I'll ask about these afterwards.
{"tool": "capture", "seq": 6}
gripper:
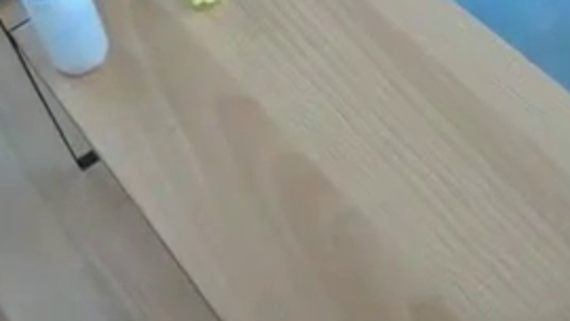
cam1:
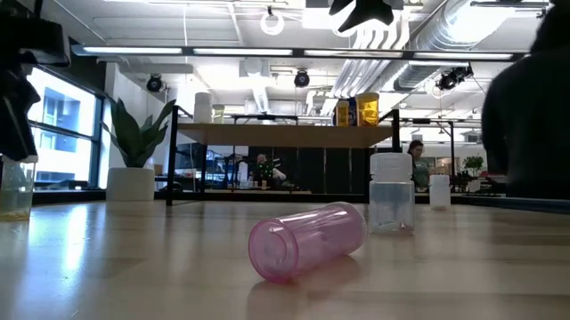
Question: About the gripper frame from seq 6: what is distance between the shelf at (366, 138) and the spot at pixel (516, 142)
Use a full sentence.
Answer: From the shelf at (366, 138) to the spot at pixel (516, 142) it is 67 millimeters.

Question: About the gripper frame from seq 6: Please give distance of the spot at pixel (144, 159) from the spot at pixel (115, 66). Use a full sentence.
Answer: The Euclidean distance from the spot at pixel (144, 159) to the spot at pixel (115, 66) measures 64 millimeters.

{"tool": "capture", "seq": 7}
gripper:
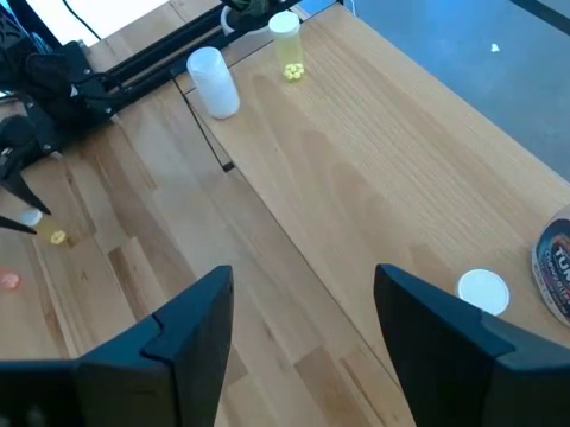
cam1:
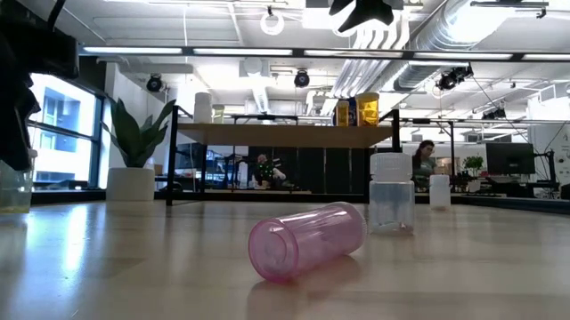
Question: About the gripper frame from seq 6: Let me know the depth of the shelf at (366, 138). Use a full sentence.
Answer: The picture puts the shelf at (366, 138) at a depth of 343 millimeters.

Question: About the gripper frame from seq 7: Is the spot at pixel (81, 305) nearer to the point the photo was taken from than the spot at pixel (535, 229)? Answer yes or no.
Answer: No.

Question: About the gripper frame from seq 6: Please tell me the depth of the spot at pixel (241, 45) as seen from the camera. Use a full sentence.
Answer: The spot at pixel (241, 45) lies at roughly 376 millimeters from the camera.

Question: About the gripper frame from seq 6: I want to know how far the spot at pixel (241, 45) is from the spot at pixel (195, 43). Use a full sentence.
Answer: The real-world distance between the spot at pixel (241, 45) and the spot at pixel (195, 43) is approximately 25 millimeters.

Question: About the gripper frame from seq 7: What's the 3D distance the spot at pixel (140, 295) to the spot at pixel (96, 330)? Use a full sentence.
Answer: Going straight from the spot at pixel (140, 295) to the spot at pixel (96, 330) covers 66 millimeters.

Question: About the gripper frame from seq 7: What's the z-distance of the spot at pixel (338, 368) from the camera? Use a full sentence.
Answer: From the lens, the spot at pixel (338, 368) is about 406 millimeters away.

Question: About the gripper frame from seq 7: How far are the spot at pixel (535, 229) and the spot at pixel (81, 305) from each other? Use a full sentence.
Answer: The actual distance between the spot at pixel (535, 229) and the spot at pixel (81, 305) is close to 492 millimeters.

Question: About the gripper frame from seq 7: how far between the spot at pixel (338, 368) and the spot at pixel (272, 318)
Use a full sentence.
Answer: As the crow flies, the spot at pixel (338, 368) to the spot at pixel (272, 318) is 89 millimeters.

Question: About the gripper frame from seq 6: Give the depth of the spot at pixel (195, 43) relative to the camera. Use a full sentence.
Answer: The distance between the lens and the spot at pixel (195, 43) is 378 millimeters.

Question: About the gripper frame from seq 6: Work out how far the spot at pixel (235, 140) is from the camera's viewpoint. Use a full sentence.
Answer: Relative to the camera, the spot at pixel (235, 140) sits at a depth of 345 millimeters.

